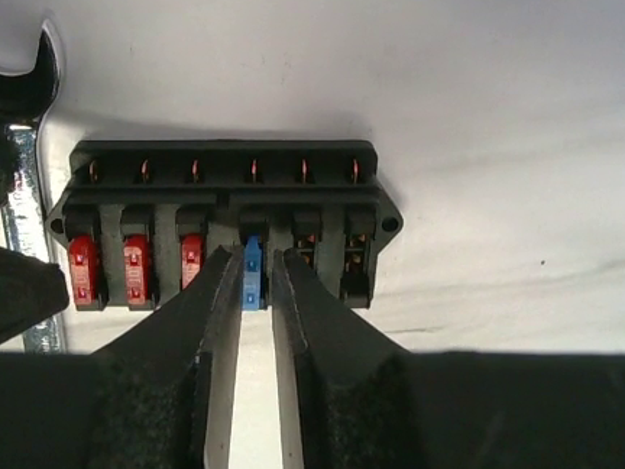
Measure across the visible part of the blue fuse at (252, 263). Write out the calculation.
Real span: about 2.1 cm
Opposite edges: (252, 236), (252, 310)
Span in the image = 310 - 236 = 74 px
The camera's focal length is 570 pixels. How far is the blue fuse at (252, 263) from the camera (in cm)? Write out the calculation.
Distance = focal length * real span / span in the image = 570 * 2.1 / 74 = 16.2 cm
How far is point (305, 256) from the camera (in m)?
0.164
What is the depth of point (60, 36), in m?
0.166
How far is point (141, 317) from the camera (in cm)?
20.8
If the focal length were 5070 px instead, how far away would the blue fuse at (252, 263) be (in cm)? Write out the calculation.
Distance = focal length * real span / span in the image = 5070 * 2.1 / 74 = 143.9 cm
